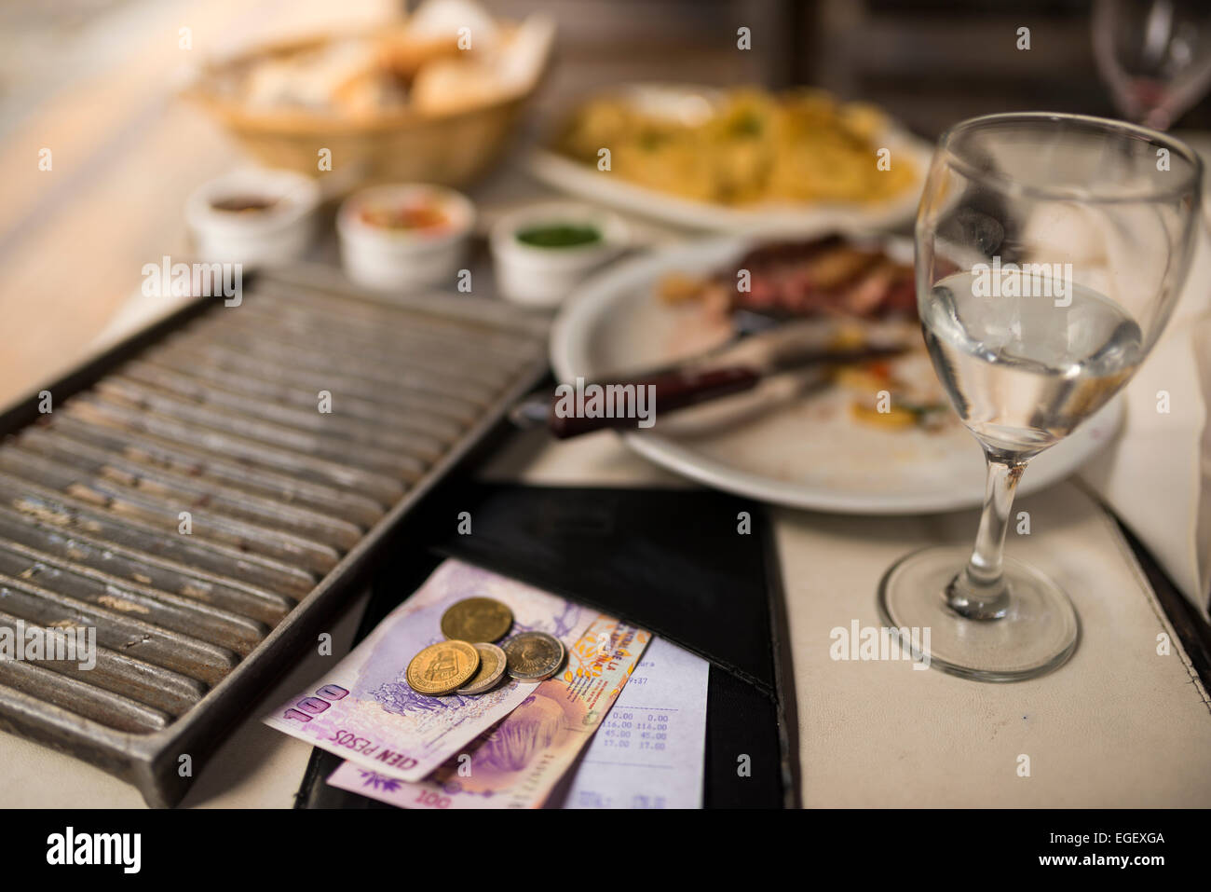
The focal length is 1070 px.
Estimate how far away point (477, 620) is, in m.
0.378
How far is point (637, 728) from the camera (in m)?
0.331
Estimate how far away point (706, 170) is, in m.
0.689
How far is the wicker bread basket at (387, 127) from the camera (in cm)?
68.5
